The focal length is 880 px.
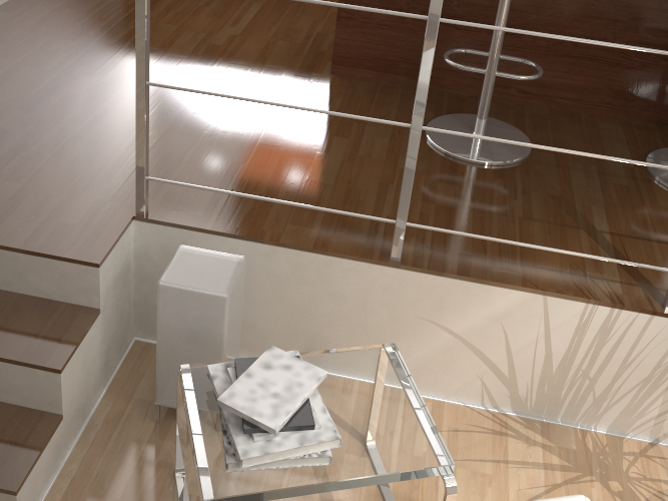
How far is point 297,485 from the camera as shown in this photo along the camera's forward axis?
190 cm

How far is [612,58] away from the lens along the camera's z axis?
3361mm

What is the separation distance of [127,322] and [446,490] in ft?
3.85

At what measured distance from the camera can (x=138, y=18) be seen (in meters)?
2.23

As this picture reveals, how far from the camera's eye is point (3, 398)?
232 cm

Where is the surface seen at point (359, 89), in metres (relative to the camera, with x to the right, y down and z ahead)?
(0.10, -0.64, 3.48)

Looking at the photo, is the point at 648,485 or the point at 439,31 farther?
the point at 439,31

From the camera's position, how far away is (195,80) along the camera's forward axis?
3.39m

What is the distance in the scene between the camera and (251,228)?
101 inches

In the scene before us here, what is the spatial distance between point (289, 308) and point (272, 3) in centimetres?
213

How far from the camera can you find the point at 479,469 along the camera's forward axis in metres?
2.53

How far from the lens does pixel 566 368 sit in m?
2.60

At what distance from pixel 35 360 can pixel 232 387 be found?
0.60 metres

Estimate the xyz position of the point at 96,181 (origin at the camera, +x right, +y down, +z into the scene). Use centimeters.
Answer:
(-74, -21, 269)

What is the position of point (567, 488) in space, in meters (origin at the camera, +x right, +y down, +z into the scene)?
(0.63, 0.64, 2.51)

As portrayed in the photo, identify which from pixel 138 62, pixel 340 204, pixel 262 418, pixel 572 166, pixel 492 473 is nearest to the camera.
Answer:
pixel 262 418

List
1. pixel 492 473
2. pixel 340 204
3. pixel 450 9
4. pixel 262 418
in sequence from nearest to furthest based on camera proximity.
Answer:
pixel 262 418 → pixel 492 473 → pixel 340 204 → pixel 450 9

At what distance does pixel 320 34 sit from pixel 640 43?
140 cm

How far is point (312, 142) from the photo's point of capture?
3056mm

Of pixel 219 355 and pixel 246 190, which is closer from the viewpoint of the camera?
pixel 219 355

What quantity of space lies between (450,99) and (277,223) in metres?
1.20

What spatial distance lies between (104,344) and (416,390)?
93cm

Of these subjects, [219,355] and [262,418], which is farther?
[219,355]
